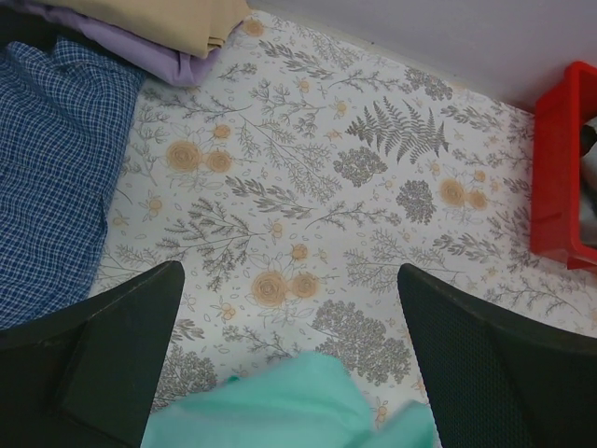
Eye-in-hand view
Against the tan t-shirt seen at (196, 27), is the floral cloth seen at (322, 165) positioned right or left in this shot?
right
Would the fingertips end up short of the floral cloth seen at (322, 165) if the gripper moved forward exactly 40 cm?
nope
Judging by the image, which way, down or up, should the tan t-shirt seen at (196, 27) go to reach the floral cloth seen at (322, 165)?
down
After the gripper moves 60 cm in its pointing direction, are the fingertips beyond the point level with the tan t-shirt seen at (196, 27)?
yep
